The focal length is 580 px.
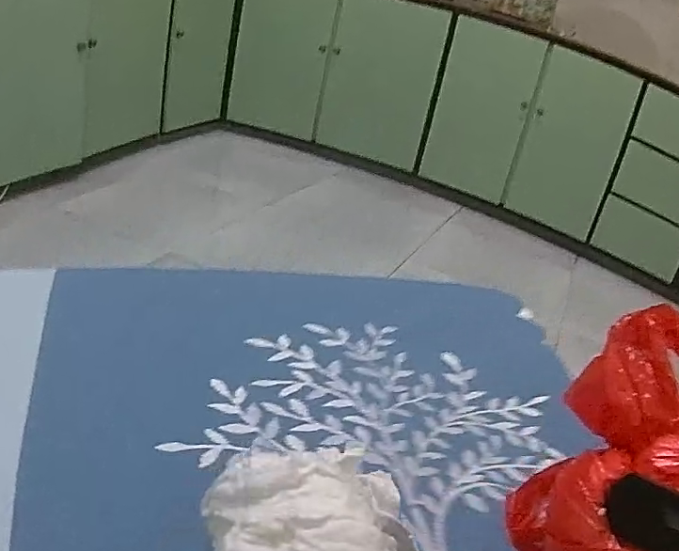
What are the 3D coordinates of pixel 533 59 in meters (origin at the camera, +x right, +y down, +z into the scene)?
(0.696, -0.807, 1.913)

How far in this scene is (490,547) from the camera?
22.4 cm

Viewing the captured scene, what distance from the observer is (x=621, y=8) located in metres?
2.109

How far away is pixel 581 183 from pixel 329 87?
104.5 cm

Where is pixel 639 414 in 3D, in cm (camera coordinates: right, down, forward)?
(9.2, 3.7, 15.5)

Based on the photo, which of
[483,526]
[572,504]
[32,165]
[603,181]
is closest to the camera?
[572,504]

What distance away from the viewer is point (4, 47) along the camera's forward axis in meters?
1.374

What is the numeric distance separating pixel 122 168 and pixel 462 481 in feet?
6.339

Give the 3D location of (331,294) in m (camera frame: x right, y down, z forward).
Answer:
(-0.005, 0.013, 0.382)

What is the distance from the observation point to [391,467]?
0.832ft

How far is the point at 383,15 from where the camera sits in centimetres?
208.7

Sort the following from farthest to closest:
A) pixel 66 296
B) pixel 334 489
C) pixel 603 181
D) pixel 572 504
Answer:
1. pixel 603 181
2. pixel 66 296
3. pixel 572 504
4. pixel 334 489

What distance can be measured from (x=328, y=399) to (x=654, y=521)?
0.608 feet

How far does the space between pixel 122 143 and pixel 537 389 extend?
199.1cm

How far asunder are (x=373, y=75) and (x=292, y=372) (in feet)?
6.827

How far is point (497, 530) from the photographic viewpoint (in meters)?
0.233

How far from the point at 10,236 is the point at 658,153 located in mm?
2091

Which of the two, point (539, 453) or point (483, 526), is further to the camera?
point (539, 453)

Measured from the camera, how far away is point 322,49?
7.345 ft

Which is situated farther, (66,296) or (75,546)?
(66,296)

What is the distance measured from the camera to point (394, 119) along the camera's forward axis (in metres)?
2.231

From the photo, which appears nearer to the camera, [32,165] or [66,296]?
[66,296]

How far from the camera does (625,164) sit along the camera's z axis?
1893 millimetres
